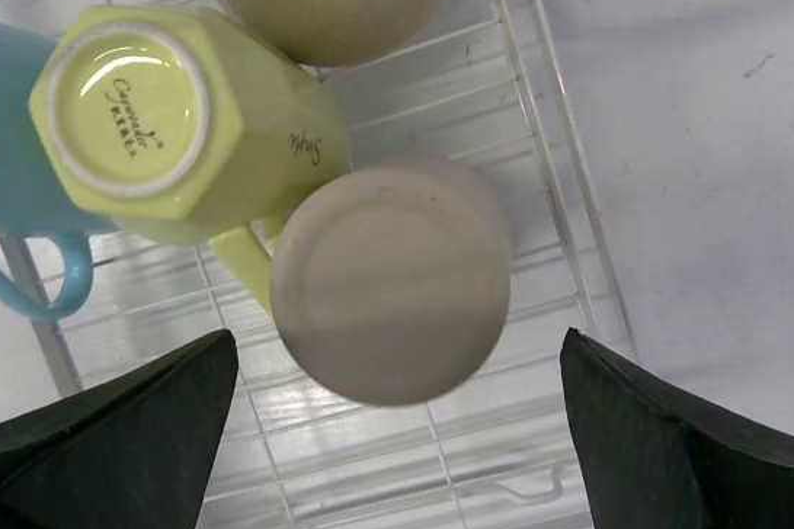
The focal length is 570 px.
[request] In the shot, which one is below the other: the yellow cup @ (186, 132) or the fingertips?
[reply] the fingertips
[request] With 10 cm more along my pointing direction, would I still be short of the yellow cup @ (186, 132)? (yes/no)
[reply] no
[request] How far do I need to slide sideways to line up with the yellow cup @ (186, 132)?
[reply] left 5.9 cm
